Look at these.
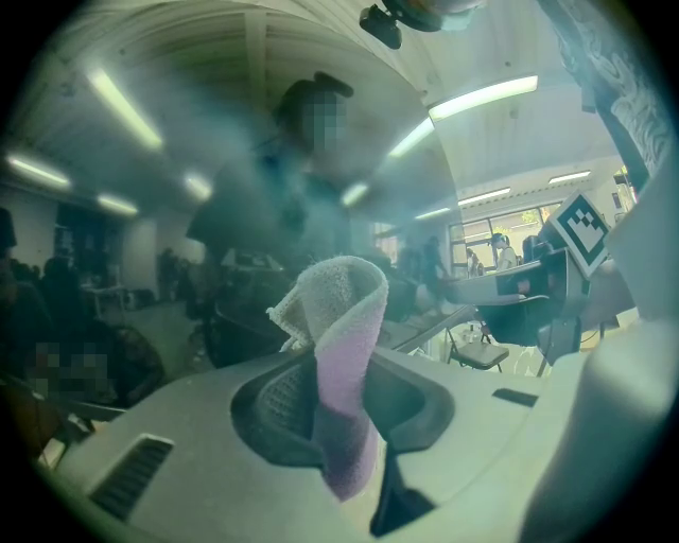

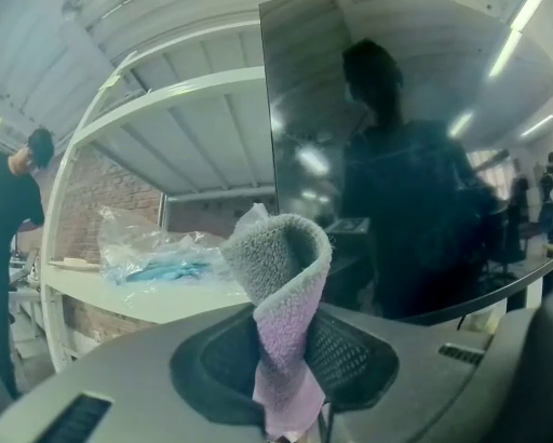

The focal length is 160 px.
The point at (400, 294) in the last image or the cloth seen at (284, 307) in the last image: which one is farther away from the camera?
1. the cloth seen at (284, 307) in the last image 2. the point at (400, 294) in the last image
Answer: 2.
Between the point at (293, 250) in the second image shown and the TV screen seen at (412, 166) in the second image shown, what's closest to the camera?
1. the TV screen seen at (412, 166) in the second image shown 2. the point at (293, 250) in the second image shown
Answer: 2.
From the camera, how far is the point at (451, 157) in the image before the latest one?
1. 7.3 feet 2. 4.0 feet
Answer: 1.
